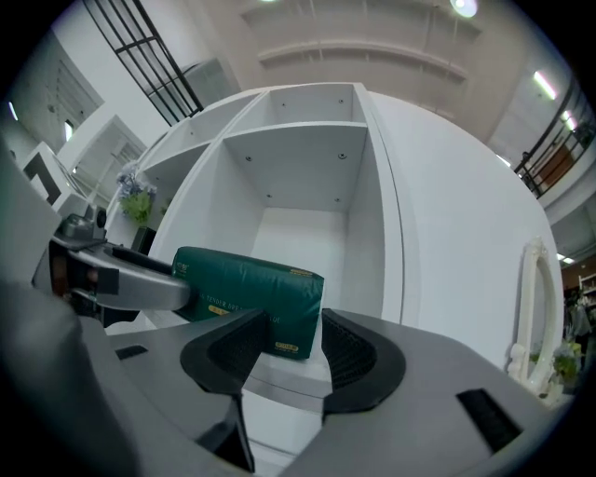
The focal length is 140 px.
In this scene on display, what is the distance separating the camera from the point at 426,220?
12.72 inches

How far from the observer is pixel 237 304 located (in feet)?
0.326

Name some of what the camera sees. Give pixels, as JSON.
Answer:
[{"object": "shelf board", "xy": [289, 373]}]

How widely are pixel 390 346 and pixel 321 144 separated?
0.272 m

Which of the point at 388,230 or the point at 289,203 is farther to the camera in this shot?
the point at 289,203

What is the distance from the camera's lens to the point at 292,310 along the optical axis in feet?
0.326

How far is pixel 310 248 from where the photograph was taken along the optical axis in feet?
1.234

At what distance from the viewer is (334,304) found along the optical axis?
314 millimetres

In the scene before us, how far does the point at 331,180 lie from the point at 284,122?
356 mm

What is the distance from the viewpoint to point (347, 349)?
62mm

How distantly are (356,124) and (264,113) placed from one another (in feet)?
1.073

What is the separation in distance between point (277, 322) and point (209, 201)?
0.237 m

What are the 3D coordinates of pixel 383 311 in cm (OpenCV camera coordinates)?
(6.3, 5.5, 8.7)

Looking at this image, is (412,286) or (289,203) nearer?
(412,286)

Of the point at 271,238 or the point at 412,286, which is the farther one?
the point at 271,238

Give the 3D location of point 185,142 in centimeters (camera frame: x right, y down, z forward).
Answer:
(-51.0, -43.4, 46.9)

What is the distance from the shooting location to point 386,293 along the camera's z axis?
0.091 m

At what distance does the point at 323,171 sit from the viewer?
278mm
